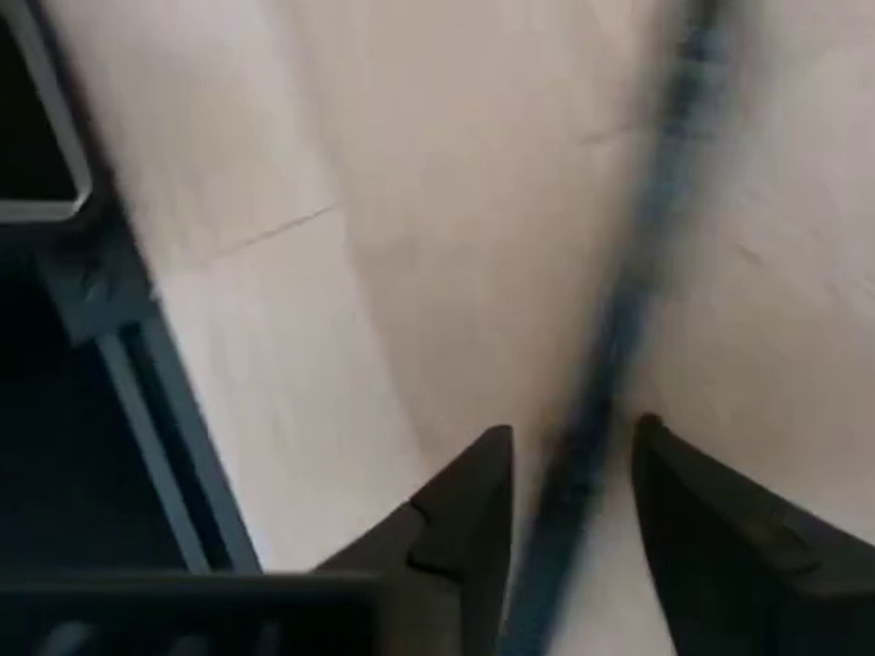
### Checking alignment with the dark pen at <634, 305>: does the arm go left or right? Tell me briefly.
right

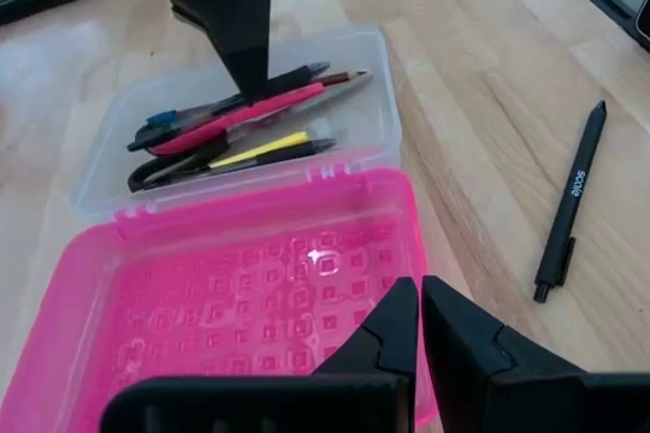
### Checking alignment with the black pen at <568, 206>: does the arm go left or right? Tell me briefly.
right

